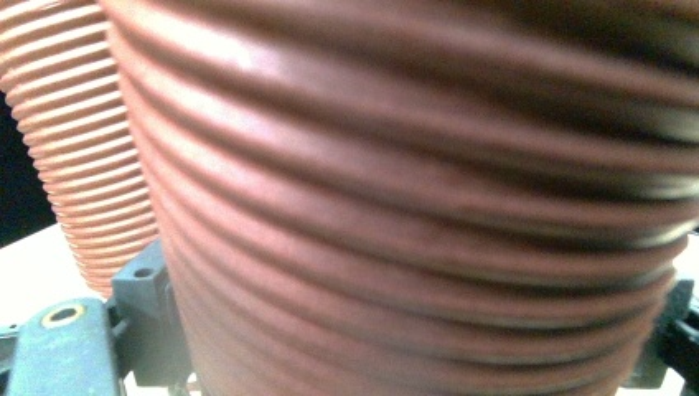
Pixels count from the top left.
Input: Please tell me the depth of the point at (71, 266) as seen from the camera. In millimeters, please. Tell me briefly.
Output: The point at (71, 266) appears at a camera distance of 357 mm.
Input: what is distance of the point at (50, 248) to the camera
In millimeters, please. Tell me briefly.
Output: In this image, the depth of the point at (50, 248) is roughly 382 mm.
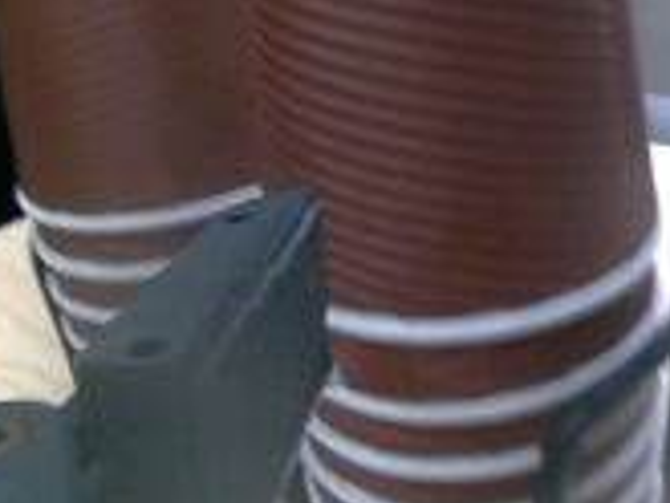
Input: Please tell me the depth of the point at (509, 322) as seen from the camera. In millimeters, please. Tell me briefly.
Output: The point at (509, 322) appears at a camera distance of 159 mm.
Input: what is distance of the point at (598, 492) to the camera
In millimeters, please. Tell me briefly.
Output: In this image, the depth of the point at (598, 492) is roughly 186 mm.
